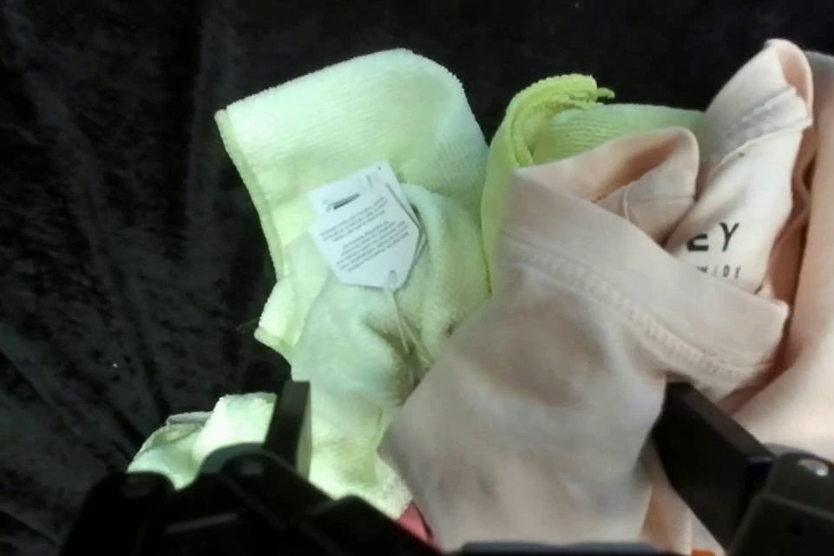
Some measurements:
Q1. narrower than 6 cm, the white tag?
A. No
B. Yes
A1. B

